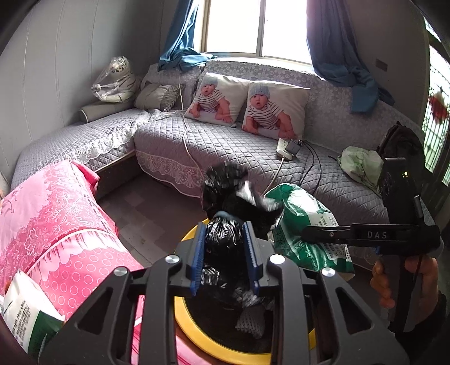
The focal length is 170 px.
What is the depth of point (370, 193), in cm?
56.4
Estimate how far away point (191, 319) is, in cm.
16.0
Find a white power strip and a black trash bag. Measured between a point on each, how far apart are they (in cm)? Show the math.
White power strip: pixel (281, 152), depth ≈ 73.1 cm
Black trash bag: pixel (224, 178), depth ≈ 14.7 cm
Gap across the image ≈ 28.3 cm
Depth gap = 73.1 - 14.7 = 58.4 cm
Total distance = √(gap across the image² + depth gap²) = √(28.3² + 58.4²) = 64.9 cm
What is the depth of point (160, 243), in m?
0.821
